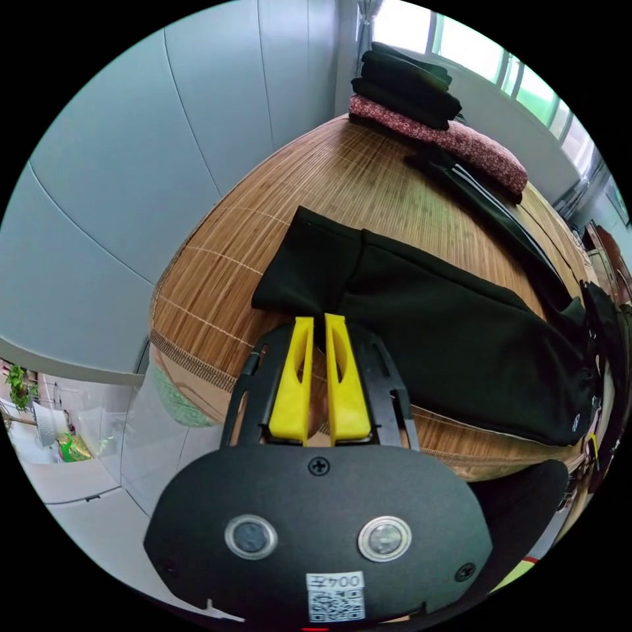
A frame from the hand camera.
### Depth estimate for the surface at (173, 426), please.
Close to 72 cm.

### Quick sanity check: the surface at (237, 234) more than 50 cm out from the camera?
Nope

### Need to know the nearer one: the surface at (328, 188) or the surface at (176, 264).
the surface at (176, 264)

